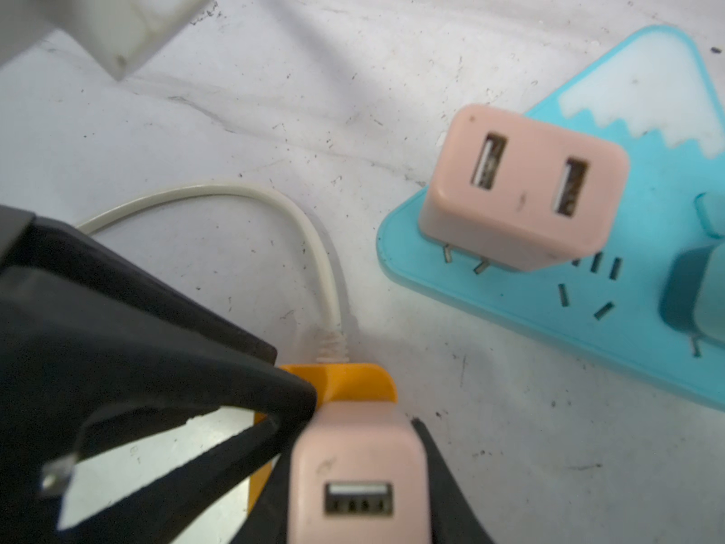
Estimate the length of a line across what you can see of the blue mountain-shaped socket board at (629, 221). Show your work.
Real span ~ 11.1 cm
Endpoints: (578, 353), (696, 49)
Span in pixels = sqrt((696 - 578)**2 + (353 - 49)**2) = 326 px
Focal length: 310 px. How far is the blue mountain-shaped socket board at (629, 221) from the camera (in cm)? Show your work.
Distance from the camera = focal length * real span / span in pixels = 310 * 11.1 / 326 = 10.6 cm
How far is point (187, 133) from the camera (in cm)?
17.4
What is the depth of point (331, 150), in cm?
16.6
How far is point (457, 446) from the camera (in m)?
0.124
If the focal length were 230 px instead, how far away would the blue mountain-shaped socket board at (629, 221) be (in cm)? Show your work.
Distance from the camera = focal length * real span / span in pixels = 230 * 11.1 / 326 = 7.8 cm
